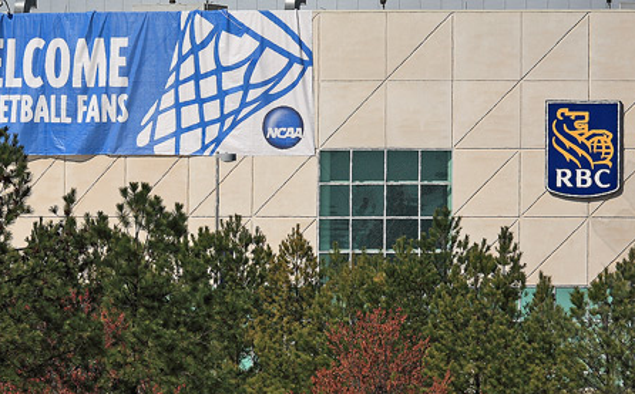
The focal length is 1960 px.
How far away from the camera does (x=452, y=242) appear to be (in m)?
70.1

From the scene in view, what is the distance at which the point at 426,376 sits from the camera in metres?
60.5

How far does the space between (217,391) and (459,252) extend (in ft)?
84.9

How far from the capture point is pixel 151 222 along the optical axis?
161 ft

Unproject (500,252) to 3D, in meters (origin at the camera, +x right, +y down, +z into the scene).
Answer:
(6.19, 1.89, 67.08)

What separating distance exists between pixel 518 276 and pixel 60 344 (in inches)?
1100

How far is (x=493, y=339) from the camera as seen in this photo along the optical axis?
6166cm

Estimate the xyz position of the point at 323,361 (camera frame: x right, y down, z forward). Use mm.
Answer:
(189, 4899, 58276)

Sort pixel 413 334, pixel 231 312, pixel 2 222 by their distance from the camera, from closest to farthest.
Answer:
pixel 2 222 → pixel 231 312 → pixel 413 334

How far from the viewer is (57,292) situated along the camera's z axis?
42925 millimetres

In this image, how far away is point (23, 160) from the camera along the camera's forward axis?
44.6 metres

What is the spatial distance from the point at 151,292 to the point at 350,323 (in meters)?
15.7

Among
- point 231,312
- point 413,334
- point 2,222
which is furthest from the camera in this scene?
point 413,334

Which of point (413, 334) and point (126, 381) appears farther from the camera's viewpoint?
point (413, 334)

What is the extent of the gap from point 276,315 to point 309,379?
624 centimetres

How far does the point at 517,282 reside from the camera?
68494mm

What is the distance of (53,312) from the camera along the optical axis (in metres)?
42.8

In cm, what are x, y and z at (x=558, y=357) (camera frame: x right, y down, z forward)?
(763, 510, 6276)

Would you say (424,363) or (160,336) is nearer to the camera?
(160,336)

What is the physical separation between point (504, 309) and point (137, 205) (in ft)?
66.9

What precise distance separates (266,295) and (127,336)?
19502 millimetres

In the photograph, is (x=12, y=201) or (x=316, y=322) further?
(x=316, y=322)

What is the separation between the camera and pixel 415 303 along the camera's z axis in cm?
6537
